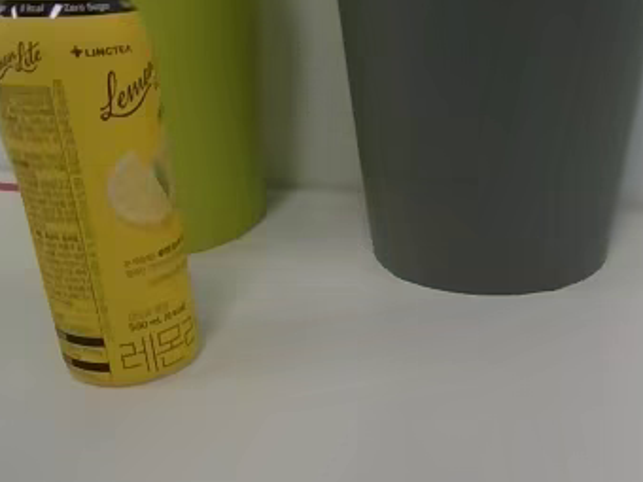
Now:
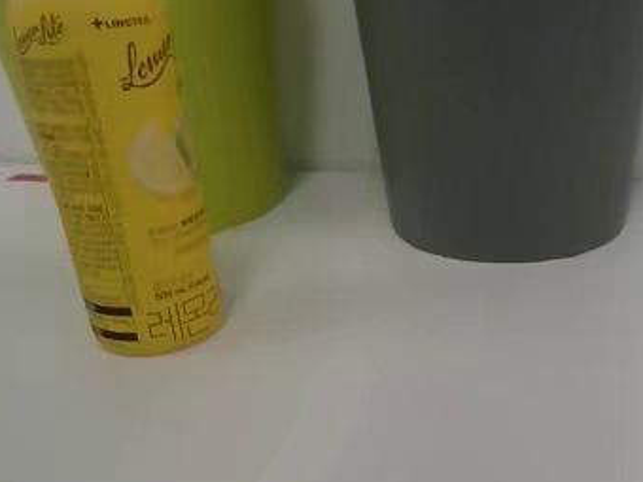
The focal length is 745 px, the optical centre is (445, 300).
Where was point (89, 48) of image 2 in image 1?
[68, 76]
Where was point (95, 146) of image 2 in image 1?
[71, 175]
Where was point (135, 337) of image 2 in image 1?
[107, 368]
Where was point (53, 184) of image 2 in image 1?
[27, 210]
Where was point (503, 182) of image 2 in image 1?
[488, 214]
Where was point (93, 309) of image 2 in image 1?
[65, 338]
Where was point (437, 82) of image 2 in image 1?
[423, 113]
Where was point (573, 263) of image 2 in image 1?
[556, 297]
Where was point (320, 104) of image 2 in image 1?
[304, 125]
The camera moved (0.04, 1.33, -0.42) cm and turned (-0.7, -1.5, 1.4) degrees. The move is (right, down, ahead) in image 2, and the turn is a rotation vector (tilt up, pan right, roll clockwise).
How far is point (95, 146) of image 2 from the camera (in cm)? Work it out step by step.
Match in image 1: (71, 175)
Lens distortion: small
Corrected for the turn = (71, 175) rotated by (0.7, 1.5, -1.4) degrees = (91, 176)
Shift in y = 176 − 146 = 30 px
Pixels from centre = 176 − 300 = -124 px
Depth = (focal length × move down − pixels from centre × move ahead) ÷ shift = (745 × 1.33 − (-124) × (-0.42)) ÷ 30 = (990.85 − 52.08) ÷ 30 = 938.77 ÷ 30 = 31.3 cm
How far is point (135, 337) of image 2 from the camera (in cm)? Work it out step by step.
Match in image 1: (107, 368)
Lens distortion: small
Corrected for the turn = (107, 368) rotated by (0.7, 1.5, -1.4) degrees = (132, 366)
Shift in y = 366 − 337 = 29 px
Pixels from centre = 366 − 300 = 66 px
Depth = (focal length × move down − pixels from centre × move ahead) ÷ shift = (745 × 1.33 − 66 × (-0.42)) ÷ 29 = (990.85 − (-27.72)) ÷ 29 = 1018.57 ÷ 29 = 35.1 cm
